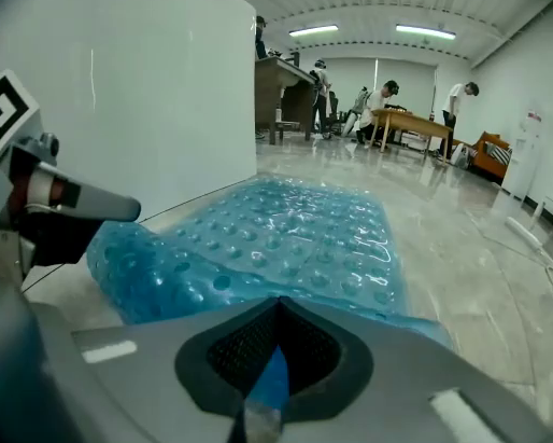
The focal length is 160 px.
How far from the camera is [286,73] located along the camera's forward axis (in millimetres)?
1181

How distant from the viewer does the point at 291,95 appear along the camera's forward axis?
1.629m

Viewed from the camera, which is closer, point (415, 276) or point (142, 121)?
point (415, 276)

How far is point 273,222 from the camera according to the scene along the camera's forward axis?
305 millimetres

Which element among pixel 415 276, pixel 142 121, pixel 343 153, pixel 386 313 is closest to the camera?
pixel 386 313

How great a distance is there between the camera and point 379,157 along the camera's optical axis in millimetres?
1067

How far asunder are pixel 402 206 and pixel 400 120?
158.8 centimetres

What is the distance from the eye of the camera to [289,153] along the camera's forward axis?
0.986 meters

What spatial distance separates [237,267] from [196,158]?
0.307 meters

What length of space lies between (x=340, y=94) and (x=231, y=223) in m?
5.380

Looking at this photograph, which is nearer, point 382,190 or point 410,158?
point 382,190

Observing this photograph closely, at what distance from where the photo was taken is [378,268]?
204 millimetres

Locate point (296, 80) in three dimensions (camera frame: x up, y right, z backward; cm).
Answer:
(144.1, 19.6, -135.3)

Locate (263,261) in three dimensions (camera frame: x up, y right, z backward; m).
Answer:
(-0.055, -0.019, -0.222)

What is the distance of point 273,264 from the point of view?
21.8 cm

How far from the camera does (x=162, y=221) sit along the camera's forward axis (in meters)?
0.310

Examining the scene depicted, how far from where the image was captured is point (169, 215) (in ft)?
1.089

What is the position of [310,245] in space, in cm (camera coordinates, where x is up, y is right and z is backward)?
(-3.7, 5.3, -25.1)

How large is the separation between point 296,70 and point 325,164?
3.973 feet

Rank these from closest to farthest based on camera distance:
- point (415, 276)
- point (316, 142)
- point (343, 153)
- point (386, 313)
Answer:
1. point (386, 313)
2. point (415, 276)
3. point (343, 153)
4. point (316, 142)

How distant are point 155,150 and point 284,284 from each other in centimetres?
36.2

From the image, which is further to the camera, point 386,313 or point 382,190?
point 382,190

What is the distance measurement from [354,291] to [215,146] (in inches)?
17.53
